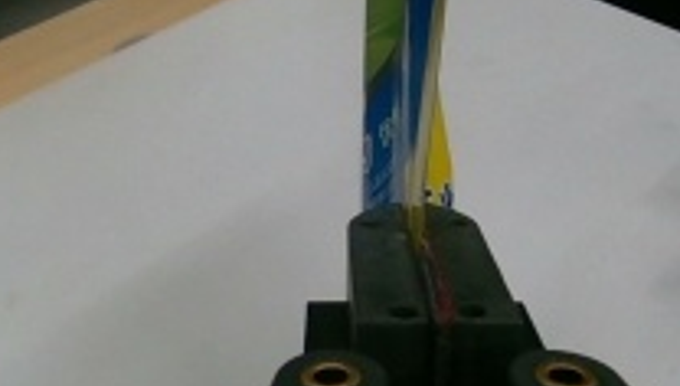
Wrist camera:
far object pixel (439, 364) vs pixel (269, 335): pixel (269, 335)
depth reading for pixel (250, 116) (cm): 39.6
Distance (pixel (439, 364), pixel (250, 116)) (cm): 32.8
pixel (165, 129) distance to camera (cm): 38.6
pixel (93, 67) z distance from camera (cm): 42.4
